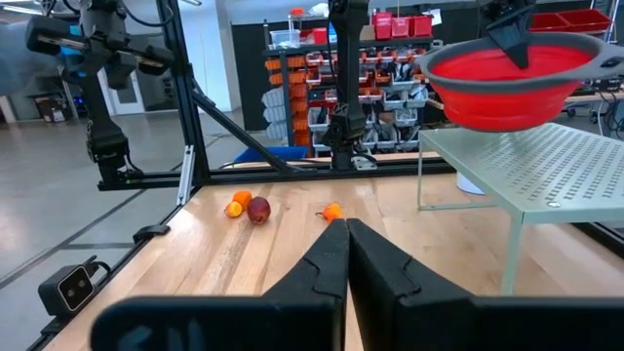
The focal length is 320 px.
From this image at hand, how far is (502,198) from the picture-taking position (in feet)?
0.956

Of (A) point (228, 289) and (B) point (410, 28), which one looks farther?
(B) point (410, 28)

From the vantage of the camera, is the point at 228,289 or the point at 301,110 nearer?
the point at 228,289

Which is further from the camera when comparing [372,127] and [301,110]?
[301,110]

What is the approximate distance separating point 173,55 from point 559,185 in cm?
71.5

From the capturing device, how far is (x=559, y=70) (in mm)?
415

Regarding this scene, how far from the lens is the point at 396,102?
2.319 meters

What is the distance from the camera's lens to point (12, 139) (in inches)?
212.99

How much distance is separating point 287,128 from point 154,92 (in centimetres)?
306.6

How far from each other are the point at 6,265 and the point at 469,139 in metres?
2.950

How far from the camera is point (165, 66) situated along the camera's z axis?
659mm

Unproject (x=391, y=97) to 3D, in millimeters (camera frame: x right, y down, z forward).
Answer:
(599, -610, 2391)

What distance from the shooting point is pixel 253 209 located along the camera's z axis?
1.958ft

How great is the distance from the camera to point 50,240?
2.426m

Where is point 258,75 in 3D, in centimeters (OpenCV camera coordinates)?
(-64.5, -120.8, 373.5)

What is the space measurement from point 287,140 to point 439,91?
259.8cm

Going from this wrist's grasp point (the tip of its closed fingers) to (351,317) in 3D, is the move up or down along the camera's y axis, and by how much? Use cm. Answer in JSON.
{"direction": "down", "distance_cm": 14.8}

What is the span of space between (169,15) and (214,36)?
443.3 cm

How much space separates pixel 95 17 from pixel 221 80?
4567 mm

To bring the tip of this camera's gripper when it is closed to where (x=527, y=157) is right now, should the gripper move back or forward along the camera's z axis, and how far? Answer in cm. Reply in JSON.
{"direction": "forward", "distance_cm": 27.8}

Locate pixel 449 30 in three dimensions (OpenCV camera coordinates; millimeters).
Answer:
(1511, -1613, 3433)

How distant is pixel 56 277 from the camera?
0.394 metres

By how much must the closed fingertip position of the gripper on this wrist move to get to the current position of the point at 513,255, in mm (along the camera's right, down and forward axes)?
(173, 54, 176)

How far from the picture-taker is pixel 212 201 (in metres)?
0.724

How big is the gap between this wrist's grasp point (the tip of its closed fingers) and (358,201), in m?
0.564

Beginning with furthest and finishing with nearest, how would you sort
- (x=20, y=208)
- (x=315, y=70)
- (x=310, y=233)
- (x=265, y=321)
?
(x=20, y=208) > (x=315, y=70) > (x=310, y=233) > (x=265, y=321)

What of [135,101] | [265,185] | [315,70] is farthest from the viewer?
[135,101]
